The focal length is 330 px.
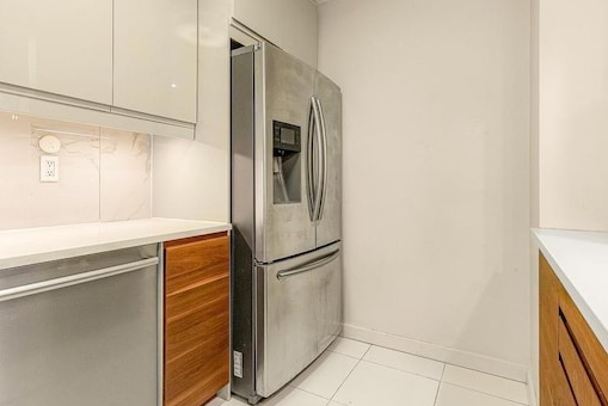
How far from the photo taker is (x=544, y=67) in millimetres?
1403

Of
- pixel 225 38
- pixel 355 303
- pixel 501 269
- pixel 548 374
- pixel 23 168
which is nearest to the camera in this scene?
pixel 548 374

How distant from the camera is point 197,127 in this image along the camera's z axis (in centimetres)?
180

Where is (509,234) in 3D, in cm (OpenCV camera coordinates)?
(118, 18, 197)

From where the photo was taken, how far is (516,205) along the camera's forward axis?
6.37 feet

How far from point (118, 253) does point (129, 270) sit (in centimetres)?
7

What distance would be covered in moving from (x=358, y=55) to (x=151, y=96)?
1.50 m

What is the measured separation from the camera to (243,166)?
1668mm

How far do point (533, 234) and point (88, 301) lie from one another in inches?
66.8

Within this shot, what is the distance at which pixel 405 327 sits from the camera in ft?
7.49

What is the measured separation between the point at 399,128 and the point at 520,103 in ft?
2.22

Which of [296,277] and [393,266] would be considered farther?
[393,266]

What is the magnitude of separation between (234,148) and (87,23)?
2.63 ft

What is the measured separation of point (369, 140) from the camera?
2.34m

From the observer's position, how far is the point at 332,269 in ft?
7.31

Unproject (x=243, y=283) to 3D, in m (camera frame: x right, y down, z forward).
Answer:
(-0.32, 0.41, 1.71)

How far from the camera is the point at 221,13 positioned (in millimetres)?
1672

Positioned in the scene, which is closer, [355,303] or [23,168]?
[23,168]

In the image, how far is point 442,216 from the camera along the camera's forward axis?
7.03 ft

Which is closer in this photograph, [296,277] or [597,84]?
[597,84]

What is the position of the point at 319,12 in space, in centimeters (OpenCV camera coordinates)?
(12, -148, 249)

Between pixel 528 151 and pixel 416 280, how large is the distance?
39.9 inches

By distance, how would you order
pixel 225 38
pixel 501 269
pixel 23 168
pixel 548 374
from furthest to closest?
pixel 501 269
pixel 225 38
pixel 23 168
pixel 548 374
